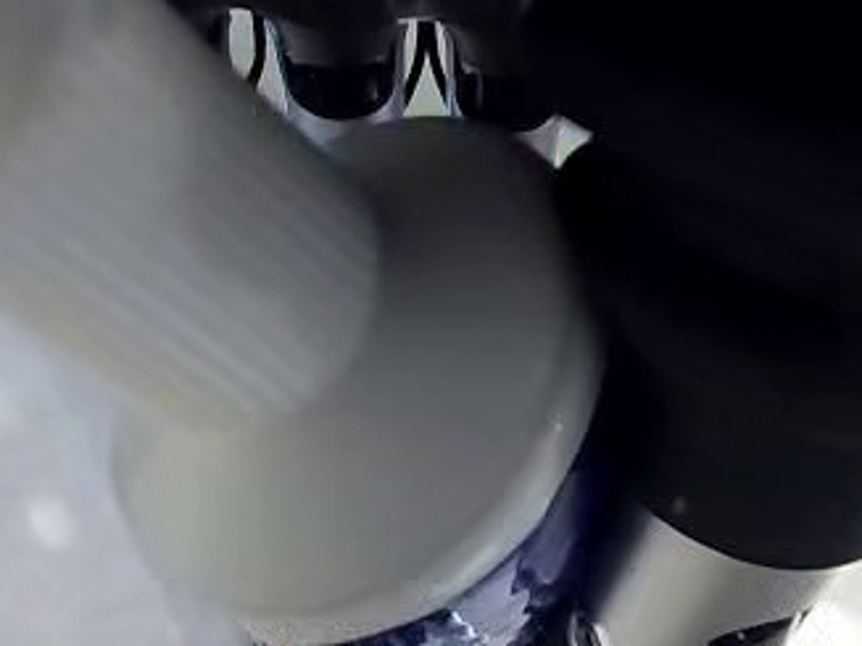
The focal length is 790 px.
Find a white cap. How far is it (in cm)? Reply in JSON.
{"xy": [61, 146], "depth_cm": 5.6}
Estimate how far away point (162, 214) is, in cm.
6.0
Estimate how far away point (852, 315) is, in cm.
6.4
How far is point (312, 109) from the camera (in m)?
0.114
